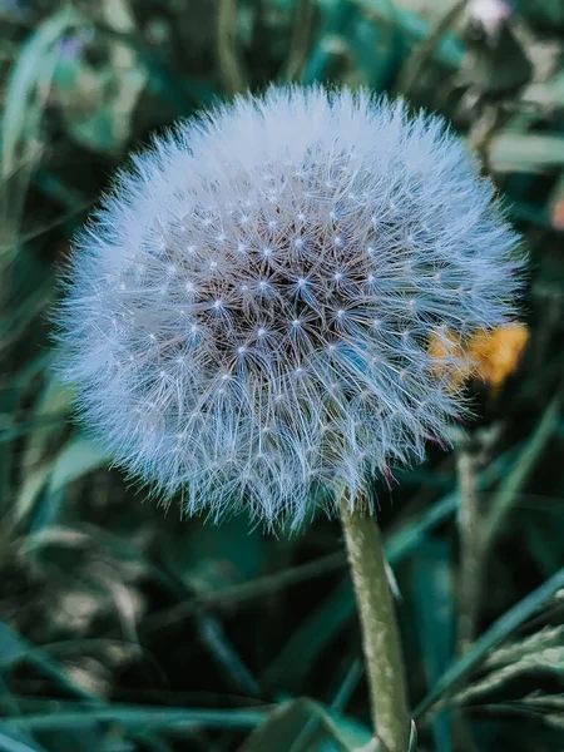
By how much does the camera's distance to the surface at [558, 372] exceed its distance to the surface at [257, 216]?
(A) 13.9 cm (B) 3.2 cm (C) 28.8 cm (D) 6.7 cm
D
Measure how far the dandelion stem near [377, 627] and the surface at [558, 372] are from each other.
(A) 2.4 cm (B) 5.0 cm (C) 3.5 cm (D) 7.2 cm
D
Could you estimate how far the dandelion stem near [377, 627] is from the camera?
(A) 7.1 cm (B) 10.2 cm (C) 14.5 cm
C
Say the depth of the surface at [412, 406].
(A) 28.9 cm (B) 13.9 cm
B
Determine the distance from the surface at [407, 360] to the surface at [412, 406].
0.5 cm
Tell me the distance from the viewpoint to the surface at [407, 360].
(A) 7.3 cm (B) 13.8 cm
B
